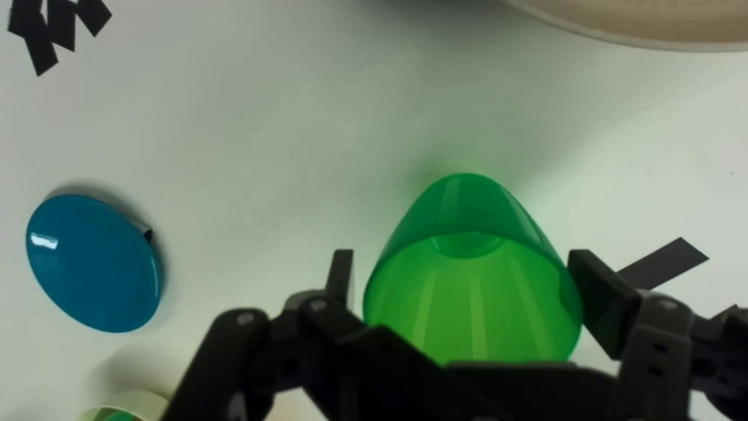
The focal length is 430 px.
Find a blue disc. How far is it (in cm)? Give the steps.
Pixel: (94, 262)
Opposite edges: (28, 223), (160, 302)
Apparent size = √((160 - 28)² + (302 - 223)²) = 154 px
Actual size ≈ 9.8 cm
Distance from the camera = focal length · actual size / apparent size = 430 · 9.8 / 154 = 27.4 cm
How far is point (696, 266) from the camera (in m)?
0.22
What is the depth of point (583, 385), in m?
0.09
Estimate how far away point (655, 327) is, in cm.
10.1
